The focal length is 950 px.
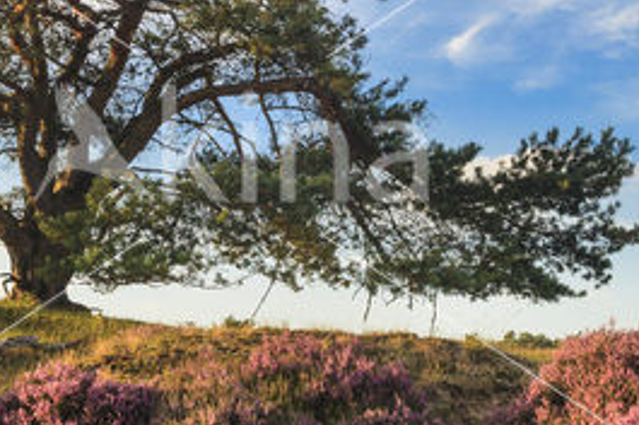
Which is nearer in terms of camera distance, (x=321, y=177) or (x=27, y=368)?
(x=27, y=368)

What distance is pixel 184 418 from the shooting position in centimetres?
845

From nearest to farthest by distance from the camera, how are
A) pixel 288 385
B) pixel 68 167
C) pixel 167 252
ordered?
1. pixel 288 385
2. pixel 167 252
3. pixel 68 167

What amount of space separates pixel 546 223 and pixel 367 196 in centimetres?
325

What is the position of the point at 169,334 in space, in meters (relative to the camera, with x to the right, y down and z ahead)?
(-2.06, 1.66, 13.01)

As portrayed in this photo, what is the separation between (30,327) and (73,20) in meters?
6.70

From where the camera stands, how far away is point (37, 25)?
62.9 feet

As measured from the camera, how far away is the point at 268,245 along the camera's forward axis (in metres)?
16.1

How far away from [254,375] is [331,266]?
7.08 meters

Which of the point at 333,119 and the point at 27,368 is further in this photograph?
the point at 333,119

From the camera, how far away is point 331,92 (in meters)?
17.5

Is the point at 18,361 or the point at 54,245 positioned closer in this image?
the point at 18,361

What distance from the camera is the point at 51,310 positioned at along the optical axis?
61.6 feet

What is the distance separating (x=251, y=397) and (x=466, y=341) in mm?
5485

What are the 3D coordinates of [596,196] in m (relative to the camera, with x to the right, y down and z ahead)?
(4.95, -0.31, 17.65)

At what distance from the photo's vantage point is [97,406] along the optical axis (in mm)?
8606

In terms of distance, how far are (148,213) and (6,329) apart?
3075 millimetres

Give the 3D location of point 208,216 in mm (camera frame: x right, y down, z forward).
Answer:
(-1851, 53, 15673)

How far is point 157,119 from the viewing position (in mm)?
19196

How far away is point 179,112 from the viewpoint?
19.7 meters

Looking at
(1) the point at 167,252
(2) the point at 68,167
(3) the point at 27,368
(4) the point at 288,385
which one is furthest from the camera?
(2) the point at 68,167

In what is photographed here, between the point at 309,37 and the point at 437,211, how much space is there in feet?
13.0

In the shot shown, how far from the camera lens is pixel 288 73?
1823 cm
